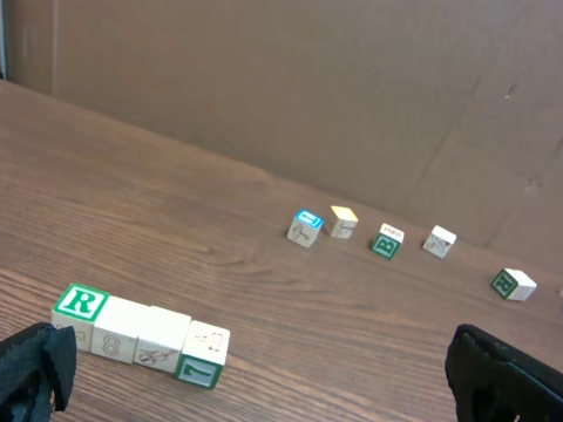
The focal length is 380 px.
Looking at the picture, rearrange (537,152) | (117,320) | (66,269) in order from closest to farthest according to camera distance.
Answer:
1. (117,320)
2. (66,269)
3. (537,152)

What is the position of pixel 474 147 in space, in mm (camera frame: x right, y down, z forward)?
(279, -93, 582)

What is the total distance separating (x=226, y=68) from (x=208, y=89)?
47 mm

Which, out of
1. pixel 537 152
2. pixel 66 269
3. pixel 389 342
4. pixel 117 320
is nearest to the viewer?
pixel 117 320

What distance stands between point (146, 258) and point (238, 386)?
15.1 centimetres

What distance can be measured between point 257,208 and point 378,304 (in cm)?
19.4

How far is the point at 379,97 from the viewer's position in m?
0.57

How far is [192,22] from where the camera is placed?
0.57 metres

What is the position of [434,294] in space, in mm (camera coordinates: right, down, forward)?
(180, 100, 470)

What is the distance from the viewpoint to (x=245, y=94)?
1.976ft

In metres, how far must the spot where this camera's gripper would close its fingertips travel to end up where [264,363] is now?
0.22

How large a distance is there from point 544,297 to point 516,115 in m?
0.25

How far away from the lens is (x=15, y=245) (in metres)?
0.31

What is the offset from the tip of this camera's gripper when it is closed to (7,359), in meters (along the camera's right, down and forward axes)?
(-0.044, -0.004, -0.025)

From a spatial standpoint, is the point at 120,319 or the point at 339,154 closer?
the point at 120,319

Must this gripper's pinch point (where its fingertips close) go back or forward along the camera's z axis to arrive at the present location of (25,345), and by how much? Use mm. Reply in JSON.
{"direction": "back", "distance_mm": 19}

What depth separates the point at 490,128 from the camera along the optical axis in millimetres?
568

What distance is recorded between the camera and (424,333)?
39.9 centimetres

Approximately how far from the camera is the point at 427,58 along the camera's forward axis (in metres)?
0.54

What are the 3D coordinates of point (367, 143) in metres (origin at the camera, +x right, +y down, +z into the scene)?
(0.131, -0.104, 0.603)

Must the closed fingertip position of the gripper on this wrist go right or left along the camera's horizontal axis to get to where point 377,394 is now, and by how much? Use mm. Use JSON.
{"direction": "right", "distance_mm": 86}

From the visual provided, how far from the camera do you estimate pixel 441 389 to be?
34.1cm

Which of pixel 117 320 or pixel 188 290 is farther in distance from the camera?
pixel 188 290

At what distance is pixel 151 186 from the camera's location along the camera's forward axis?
18.44 inches

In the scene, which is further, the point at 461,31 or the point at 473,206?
the point at 473,206

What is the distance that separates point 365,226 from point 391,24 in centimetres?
27.9

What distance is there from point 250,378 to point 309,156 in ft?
1.34
